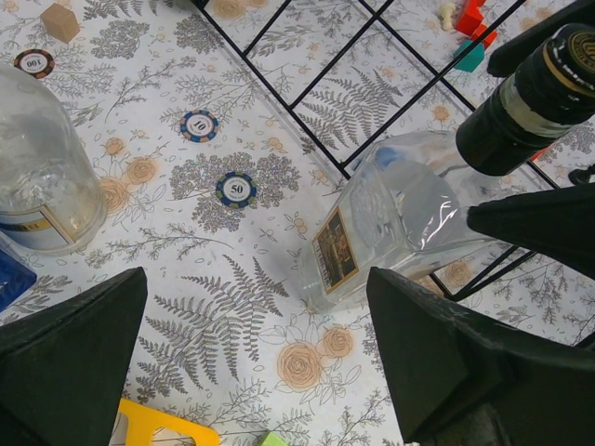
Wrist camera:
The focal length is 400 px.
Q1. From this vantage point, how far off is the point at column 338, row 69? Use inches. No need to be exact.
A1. 19

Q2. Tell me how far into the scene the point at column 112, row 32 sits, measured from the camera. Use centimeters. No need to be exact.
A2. 44

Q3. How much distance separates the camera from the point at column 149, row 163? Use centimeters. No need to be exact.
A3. 39

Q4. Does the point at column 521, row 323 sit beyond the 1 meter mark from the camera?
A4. No

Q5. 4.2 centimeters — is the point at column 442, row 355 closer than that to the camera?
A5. No

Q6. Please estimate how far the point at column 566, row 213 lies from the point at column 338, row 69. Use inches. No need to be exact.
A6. 16

